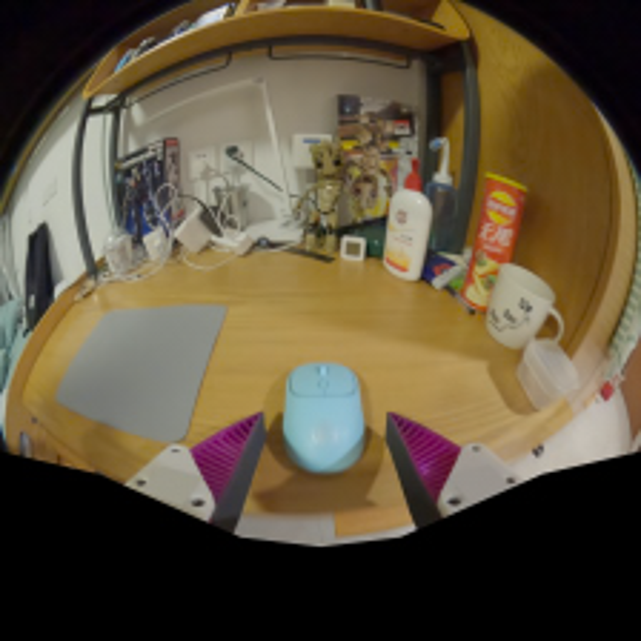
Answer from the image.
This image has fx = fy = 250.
Q1. Figure out the depth difference between point x=198, y=144 and the closer point x=241, y=327
A1. 6.4in

Q2. Is point x=161, y=258 farther from the camera than point x=333, y=487?
A2. Yes

Q3. Out of point x=221, y=327 and point x=261, y=273, which one is the farther away?
A3. Point x=261, y=273

